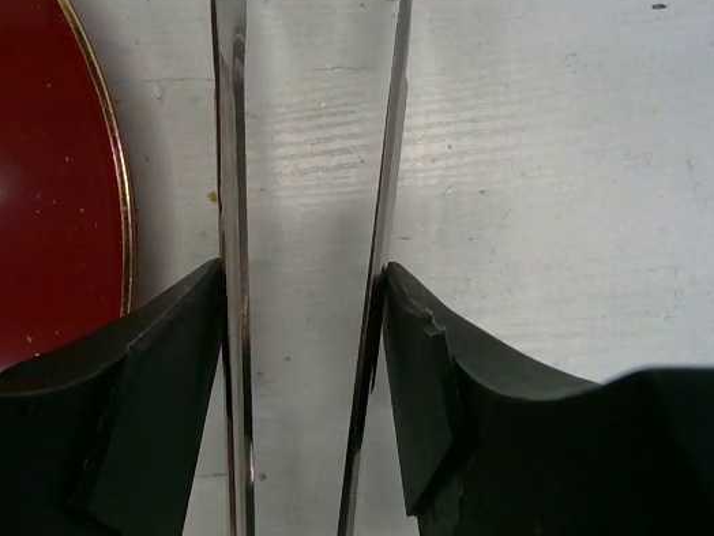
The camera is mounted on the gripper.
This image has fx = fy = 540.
Operator: Side of the plate at (12, 198) with respect to the end effector: left or right?
Robot: Left
Operator: Project the fingertip-to-plate at (12, 198) vector onto the approach axis: how long is it?
Robot: Approx. 34 mm
